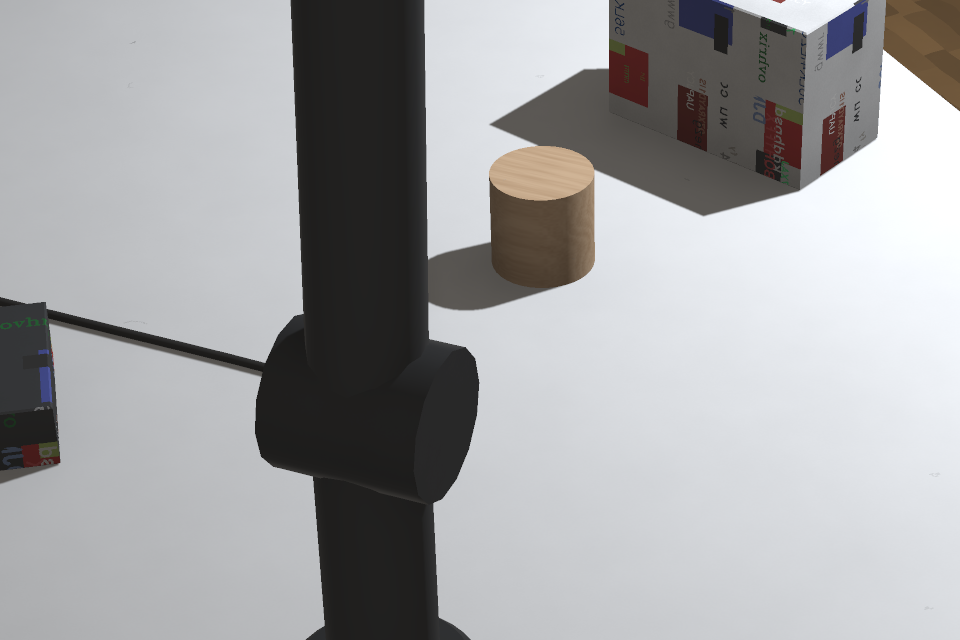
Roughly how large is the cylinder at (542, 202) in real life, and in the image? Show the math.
True size ≈ 6.5 cm
Endpoints: (542, 146), (542, 287)
Size in the image = 287 − 146 = 141 px
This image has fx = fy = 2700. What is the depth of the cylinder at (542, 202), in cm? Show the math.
Distance from the camera = focal length × true size ÷ size in the image = 2700 × 6.5 ÷ 141 = 124.5 cm
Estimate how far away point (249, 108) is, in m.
1.357
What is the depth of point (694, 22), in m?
1.275
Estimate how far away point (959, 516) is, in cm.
107.0
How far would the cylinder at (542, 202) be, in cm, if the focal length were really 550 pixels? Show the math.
Distance from the camera = focal length × true size ÷ size in the image = 550 × 6.5 ÷ 141 = 25.4 cm
